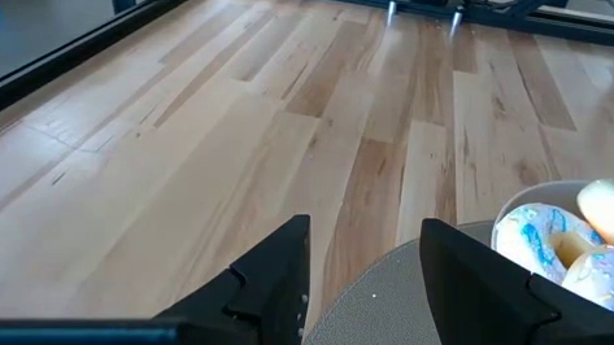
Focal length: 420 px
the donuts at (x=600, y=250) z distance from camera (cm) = 20.1
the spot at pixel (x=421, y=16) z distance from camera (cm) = 67.7
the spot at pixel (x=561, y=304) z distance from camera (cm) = 6.1
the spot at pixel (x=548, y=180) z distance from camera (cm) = 35.7
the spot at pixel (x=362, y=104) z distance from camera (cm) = 44.3
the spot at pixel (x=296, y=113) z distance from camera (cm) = 42.1
